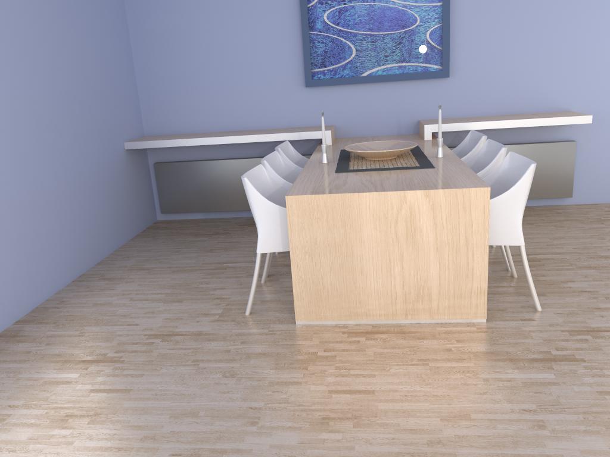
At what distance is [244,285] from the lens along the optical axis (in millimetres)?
3473

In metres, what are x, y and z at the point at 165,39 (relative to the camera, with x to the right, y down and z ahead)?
(-1.27, -1.72, 4.80)

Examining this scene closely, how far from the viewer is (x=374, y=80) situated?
4.63 m

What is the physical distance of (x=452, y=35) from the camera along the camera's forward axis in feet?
14.8

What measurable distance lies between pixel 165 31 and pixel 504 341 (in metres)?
3.92

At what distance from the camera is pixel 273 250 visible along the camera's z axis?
9.62 feet

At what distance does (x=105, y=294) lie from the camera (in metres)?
3.49

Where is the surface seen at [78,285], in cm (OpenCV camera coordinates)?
(-158, 40, 368)

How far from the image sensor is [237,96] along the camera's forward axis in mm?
4874

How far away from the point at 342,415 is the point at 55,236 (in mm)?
2478

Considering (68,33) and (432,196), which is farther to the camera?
(68,33)

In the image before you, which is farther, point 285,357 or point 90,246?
point 90,246

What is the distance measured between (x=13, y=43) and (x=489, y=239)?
9.96 ft

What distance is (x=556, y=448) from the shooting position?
72.0 inches

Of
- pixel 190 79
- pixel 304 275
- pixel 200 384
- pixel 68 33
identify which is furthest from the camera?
pixel 190 79

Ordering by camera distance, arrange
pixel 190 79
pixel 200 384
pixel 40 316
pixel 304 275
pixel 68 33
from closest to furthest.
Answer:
pixel 200 384 < pixel 304 275 < pixel 40 316 < pixel 68 33 < pixel 190 79

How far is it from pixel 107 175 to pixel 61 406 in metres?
2.45

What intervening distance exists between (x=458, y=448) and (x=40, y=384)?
1.88m

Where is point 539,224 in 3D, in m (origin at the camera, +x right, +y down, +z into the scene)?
(1.92, -0.04, 4.32)

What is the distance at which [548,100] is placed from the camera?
459 cm

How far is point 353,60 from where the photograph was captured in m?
4.61

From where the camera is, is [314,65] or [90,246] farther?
[314,65]

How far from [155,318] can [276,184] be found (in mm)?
1071
